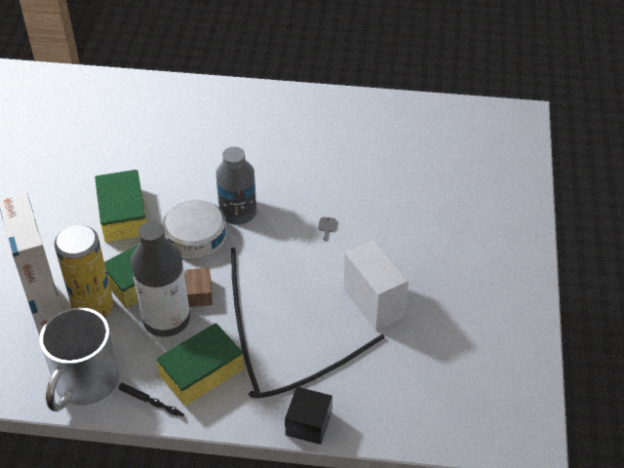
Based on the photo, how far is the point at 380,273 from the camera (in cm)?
126.6

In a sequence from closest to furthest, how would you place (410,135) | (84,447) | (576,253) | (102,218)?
(102,218)
(410,135)
(84,447)
(576,253)

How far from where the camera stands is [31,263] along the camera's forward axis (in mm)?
1178

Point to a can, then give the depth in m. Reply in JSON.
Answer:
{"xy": [84, 269], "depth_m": 1.228}

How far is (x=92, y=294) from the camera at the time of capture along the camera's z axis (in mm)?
1265

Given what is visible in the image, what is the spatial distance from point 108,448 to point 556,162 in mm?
1242

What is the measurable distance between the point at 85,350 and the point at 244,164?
32.0 cm

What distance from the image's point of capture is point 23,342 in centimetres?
128.6

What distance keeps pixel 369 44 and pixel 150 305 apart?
1654 millimetres

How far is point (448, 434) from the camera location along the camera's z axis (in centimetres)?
119.8

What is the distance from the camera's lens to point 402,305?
50.76 inches

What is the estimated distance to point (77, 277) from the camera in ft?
4.06

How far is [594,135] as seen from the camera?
98.74 inches

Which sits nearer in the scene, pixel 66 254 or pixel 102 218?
pixel 66 254

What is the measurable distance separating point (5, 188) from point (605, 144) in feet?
5.08

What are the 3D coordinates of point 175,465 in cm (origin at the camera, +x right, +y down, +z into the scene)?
(-25.4, 43.2, 190.0)

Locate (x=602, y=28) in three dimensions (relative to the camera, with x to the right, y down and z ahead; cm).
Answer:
(79.5, -56.3, 279.5)

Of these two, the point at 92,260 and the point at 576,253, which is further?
the point at 576,253
